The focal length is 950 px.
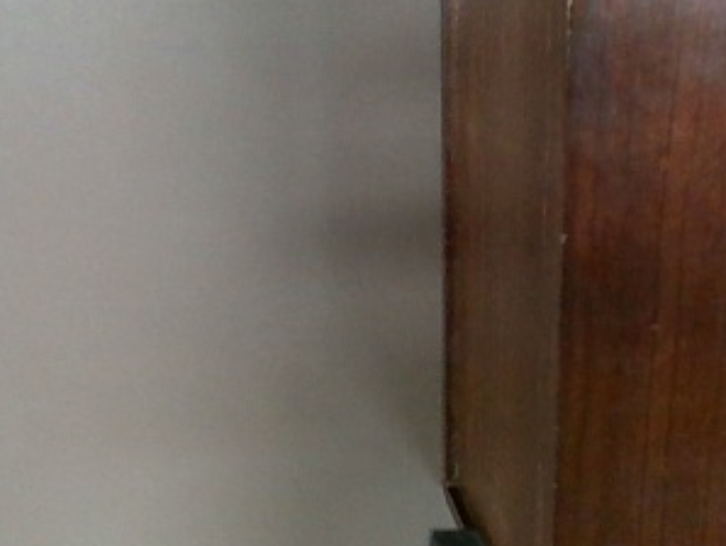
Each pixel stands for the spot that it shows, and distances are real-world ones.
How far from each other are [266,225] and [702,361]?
0.269m

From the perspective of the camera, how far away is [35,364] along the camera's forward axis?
58.5 cm

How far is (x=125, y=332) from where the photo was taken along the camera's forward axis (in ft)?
1.925

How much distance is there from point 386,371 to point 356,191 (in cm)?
12.0

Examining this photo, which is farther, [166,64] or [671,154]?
[166,64]

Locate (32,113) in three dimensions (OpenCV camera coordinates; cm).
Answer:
(-19.6, -9.5, 53.8)

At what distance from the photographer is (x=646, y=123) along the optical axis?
36.6cm

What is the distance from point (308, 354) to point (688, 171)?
29.4 cm

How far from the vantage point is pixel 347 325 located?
604mm

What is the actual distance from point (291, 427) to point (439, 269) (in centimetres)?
14.1

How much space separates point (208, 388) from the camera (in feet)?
1.986

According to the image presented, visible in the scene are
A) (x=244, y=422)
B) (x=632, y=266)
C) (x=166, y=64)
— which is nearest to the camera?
(x=632, y=266)

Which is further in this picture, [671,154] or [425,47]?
[425,47]

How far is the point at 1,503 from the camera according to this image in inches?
24.08

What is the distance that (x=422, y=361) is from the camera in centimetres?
61.8

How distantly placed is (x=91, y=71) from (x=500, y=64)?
0.240 m

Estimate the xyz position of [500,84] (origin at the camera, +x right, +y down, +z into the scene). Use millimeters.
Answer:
(62, -88, 449)

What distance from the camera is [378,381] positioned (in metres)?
0.618

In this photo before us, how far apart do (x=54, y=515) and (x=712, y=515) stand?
0.406m

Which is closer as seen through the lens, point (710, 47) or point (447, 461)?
point (710, 47)

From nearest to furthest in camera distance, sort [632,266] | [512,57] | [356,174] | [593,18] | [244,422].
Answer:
[593,18] < [632,266] < [512,57] < [356,174] < [244,422]

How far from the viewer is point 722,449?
1.352ft

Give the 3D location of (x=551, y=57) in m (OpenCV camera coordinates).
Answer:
(0.070, -0.082, 0.370)
